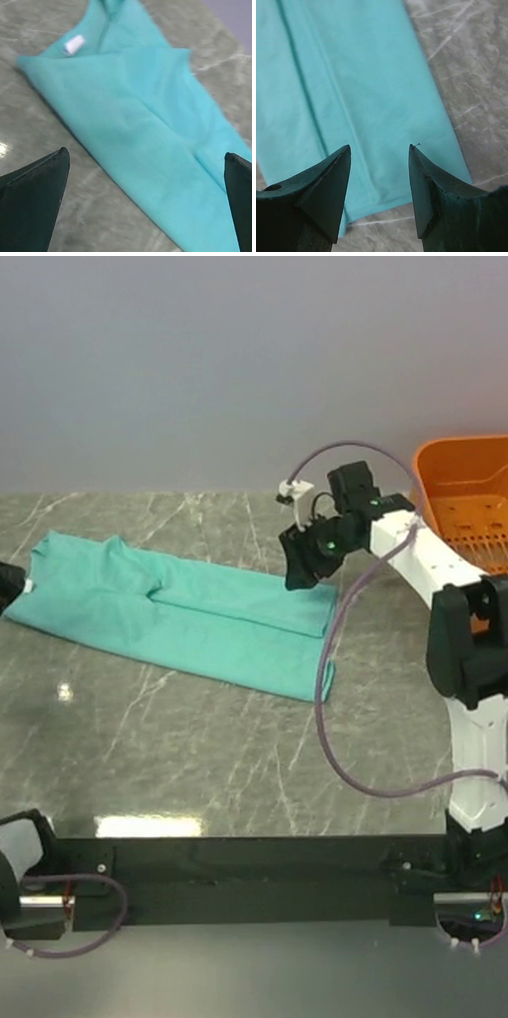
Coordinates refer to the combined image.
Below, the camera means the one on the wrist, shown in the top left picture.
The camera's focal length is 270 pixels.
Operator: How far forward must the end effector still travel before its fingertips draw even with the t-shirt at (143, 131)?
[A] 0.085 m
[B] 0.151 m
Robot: B
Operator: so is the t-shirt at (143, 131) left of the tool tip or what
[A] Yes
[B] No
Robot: A
